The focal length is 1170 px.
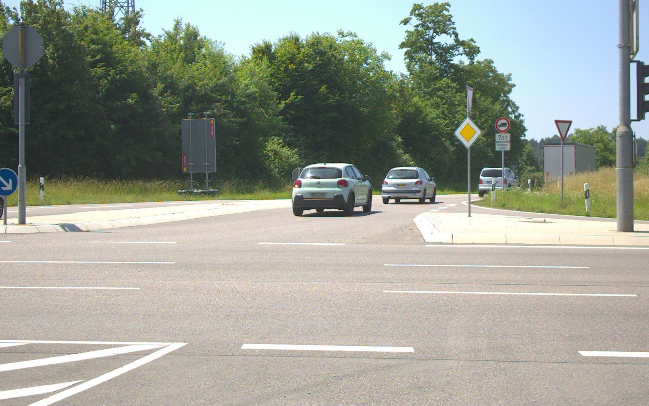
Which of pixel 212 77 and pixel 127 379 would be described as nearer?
pixel 127 379

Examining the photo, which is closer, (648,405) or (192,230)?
(648,405)

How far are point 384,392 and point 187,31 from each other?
6695 cm

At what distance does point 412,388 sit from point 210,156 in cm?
5236

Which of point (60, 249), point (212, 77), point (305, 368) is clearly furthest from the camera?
point (212, 77)

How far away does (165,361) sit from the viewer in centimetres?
960

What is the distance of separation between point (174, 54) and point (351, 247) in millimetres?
46392

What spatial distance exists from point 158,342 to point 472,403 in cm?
357

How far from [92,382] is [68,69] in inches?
2007

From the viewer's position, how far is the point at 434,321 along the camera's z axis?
1211 cm

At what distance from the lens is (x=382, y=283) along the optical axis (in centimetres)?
1560

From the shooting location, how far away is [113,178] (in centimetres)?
5703

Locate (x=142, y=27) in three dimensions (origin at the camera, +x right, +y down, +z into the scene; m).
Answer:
(-10.87, -10.44, 69.91)

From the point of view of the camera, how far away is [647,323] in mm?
12049

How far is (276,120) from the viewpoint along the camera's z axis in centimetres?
7292

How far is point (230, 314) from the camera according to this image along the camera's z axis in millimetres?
12363

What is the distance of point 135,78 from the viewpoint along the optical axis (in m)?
63.0

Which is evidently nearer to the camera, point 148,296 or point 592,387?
point 592,387

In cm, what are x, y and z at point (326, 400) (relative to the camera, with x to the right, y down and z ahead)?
(1, 134, 804)

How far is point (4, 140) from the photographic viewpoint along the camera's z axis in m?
57.2

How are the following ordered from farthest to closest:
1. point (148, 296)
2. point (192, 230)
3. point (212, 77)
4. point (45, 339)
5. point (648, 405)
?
point (212, 77) > point (192, 230) > point (148, 296) > point (45, 339) > point (648, 405)

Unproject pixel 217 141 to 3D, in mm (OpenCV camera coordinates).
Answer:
(-5480, -3129, 59898)

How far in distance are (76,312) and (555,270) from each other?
783 centimetres
